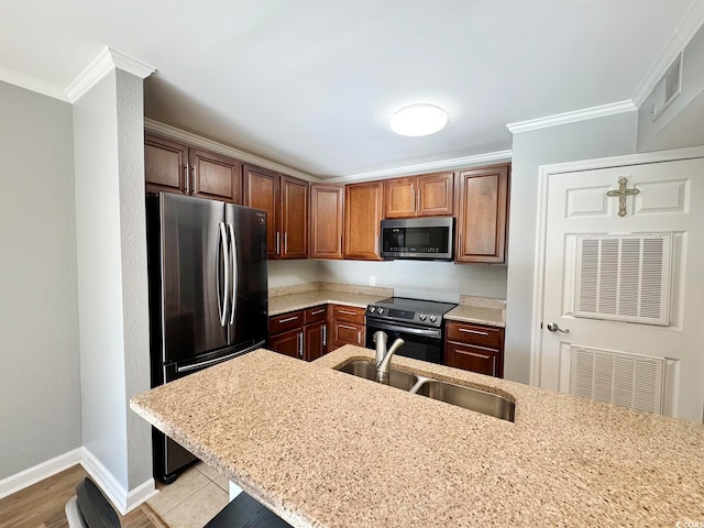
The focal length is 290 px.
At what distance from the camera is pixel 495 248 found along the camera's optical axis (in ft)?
8.50

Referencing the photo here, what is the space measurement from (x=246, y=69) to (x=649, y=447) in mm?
2199

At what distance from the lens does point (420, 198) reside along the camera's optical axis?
2977 mm

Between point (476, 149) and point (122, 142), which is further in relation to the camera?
point (476, 149)

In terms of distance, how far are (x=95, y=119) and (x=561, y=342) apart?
3.33 meters

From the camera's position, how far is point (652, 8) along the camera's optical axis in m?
1.16

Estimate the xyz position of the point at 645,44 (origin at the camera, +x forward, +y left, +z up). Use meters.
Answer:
(1.36, -1.37, 1.02)

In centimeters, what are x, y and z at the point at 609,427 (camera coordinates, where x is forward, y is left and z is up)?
(84, -74, -47)

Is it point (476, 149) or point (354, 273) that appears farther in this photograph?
point (354, 273)

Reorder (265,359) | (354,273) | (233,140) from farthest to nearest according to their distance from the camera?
1. (354,273)
2. (233,140)
3. (265,359)

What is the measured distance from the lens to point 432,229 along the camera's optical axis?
112 inches

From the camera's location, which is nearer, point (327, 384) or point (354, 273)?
point (327, 384)

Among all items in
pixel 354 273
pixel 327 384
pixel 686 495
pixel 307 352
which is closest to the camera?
pixel 686 495

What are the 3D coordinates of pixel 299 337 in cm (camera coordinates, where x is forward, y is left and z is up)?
(300, 54, -75)

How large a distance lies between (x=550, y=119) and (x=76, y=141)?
3.18 meters

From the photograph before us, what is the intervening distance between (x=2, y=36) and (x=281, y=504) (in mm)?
2291

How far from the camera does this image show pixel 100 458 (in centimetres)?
185

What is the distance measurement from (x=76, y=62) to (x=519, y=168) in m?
2.84

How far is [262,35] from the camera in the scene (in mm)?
1339

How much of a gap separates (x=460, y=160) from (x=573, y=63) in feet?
4.75

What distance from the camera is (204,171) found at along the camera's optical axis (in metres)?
2.32

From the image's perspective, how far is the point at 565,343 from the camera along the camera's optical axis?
2072 mm

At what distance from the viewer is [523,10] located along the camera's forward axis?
3.88ft
